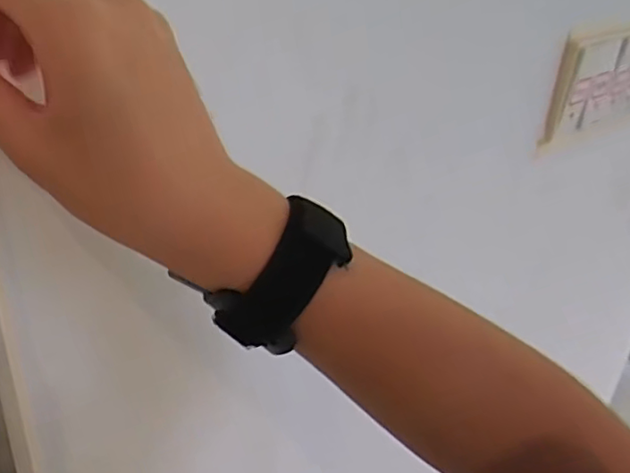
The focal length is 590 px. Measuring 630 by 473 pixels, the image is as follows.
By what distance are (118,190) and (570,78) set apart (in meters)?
0.485

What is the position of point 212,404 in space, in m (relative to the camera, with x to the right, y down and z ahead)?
(-0.071, 0.115, 0.391)

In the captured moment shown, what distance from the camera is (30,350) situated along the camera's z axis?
27.7 centimetres

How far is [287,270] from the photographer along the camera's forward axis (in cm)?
20.8

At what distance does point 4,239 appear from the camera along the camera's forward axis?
246mm

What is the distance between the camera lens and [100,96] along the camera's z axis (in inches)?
6.87

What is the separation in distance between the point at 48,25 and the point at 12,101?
3.4cm

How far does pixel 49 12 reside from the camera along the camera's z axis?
0.538 ft

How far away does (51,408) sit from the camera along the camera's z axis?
0.297m

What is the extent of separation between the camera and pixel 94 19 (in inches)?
6.69

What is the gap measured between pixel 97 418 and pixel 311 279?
196 millimetres

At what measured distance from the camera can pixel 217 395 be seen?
38.9 centimetres

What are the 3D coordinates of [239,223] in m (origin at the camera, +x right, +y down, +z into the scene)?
(-0.027, -0.004, 0.204)

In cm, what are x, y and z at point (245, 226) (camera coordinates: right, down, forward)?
(-2.5, -0.3, 20.4)

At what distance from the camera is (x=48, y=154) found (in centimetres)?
18.3
